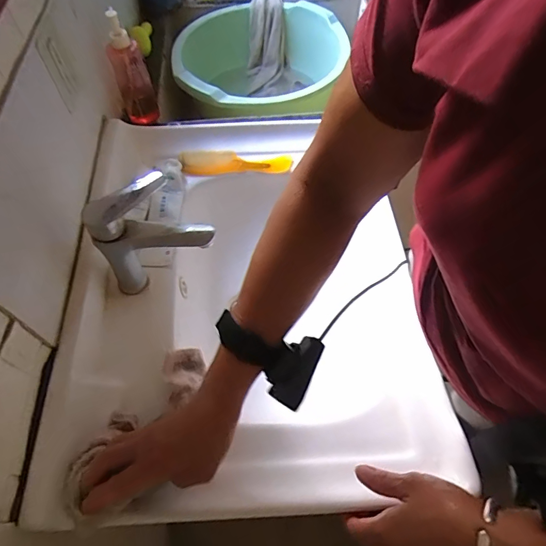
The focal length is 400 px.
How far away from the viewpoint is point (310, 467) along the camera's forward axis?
449mm

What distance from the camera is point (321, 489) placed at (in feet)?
1.408

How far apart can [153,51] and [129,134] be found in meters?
0.360

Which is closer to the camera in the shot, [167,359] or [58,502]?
[58,502]

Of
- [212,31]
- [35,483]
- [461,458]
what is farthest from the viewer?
[212,31]

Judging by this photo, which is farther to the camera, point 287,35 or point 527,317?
point 287,35

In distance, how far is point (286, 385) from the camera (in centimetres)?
37.6

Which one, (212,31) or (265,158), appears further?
(212,31)

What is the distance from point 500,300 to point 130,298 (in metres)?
0.471

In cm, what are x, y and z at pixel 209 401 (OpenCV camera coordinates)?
(-5.9, 11.9, 37.0)

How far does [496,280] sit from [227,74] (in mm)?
1039

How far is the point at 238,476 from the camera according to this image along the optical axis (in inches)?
17.08

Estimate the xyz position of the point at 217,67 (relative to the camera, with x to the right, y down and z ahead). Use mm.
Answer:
(-144, -532, 1019)

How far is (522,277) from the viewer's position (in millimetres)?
192

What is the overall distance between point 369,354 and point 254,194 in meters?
0.326

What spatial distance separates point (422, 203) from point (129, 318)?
0.422 meters

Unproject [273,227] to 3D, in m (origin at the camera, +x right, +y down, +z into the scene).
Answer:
(0.000, -0.040, 0.347)

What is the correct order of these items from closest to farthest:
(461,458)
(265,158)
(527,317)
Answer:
(527,317)
(461,458)
(265,158)

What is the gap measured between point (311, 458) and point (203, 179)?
1.504 feet

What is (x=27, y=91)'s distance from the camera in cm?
48.4

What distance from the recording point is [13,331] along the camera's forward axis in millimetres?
391

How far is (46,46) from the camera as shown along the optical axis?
46.6cm

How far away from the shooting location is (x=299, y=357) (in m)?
0.381
